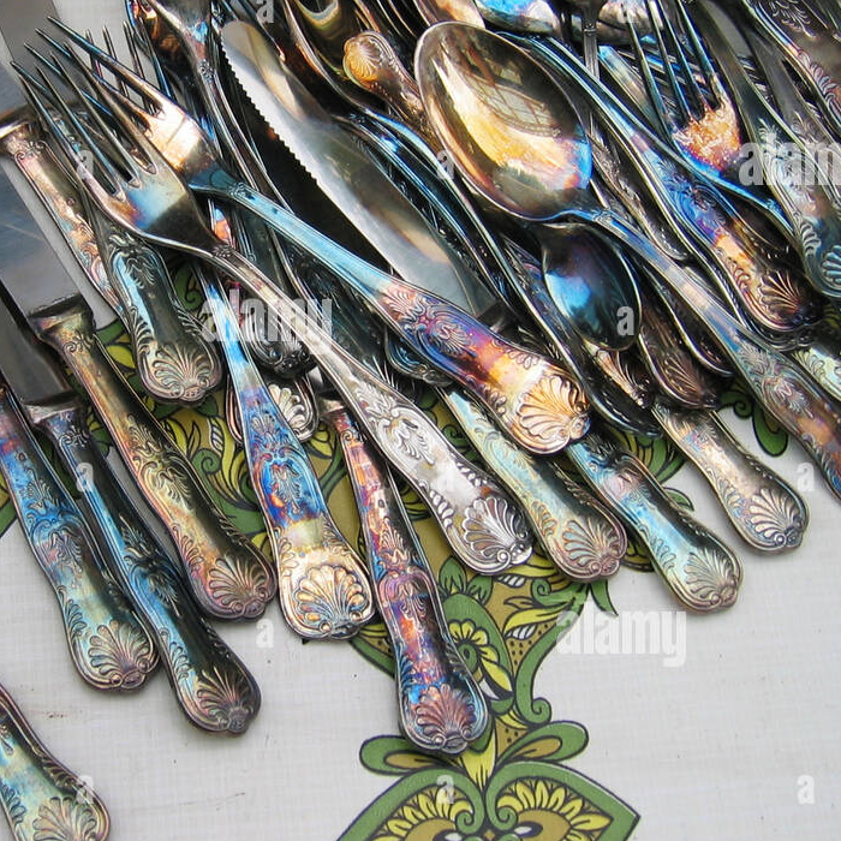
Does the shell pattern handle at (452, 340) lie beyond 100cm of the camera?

No.

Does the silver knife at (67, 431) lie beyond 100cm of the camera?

No.

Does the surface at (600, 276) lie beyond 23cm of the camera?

Yes.

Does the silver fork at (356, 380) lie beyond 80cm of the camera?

No.

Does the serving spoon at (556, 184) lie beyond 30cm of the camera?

Yes.

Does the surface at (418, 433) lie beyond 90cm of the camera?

No.

